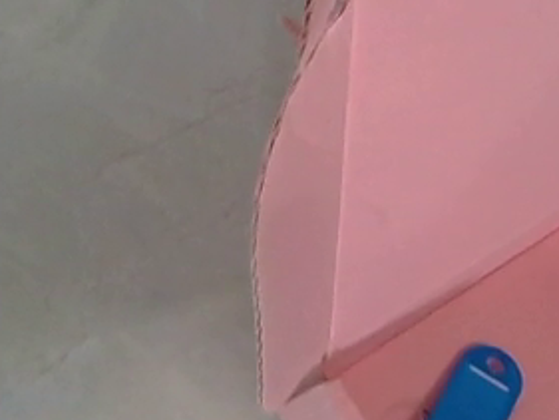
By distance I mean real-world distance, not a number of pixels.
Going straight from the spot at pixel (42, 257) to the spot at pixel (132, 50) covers 7.6 centimeters.
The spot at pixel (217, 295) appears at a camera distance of 23.9 centimeters.
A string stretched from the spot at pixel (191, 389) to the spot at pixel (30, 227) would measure 6.5 centimeters.
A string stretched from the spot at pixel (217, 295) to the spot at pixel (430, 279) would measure 6.6 centimeters.
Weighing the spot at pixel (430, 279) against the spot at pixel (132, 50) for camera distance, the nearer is the spot at pixel (430, 279).
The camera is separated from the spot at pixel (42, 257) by 22.7 centimeters.
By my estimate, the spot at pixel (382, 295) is 20.0 centimeters from the camera.
